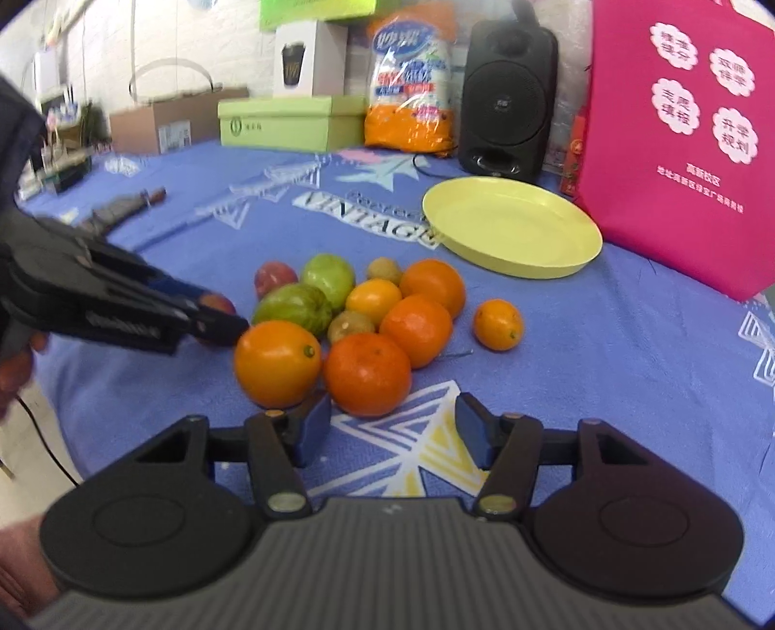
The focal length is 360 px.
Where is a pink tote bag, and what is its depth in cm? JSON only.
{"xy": [676, 180], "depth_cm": 28.7}
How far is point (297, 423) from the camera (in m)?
0.10
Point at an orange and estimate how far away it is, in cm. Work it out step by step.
Location: (367, 372)
Opposite edges: (323, 375), (411, 375)
Span in pixels = 411 - 323 = 88 px
True span: about 4.0 cm
Depth = focal length * true span / span in pixels = 360 * 4.0 / 88 = 16.4 cm
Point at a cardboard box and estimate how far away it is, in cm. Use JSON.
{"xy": [310, 49], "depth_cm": 49.0}
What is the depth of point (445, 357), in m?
0.21
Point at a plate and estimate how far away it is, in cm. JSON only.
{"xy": [507, 226], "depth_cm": 35.3}
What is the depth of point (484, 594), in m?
0.04
